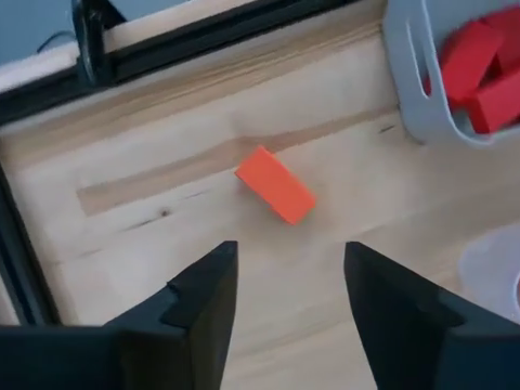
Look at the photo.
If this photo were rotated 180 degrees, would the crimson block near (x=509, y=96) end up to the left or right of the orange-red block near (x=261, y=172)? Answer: Left
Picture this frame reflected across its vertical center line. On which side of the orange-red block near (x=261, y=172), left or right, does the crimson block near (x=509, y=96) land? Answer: Left
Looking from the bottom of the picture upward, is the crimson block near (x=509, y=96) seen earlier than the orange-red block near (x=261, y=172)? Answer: No
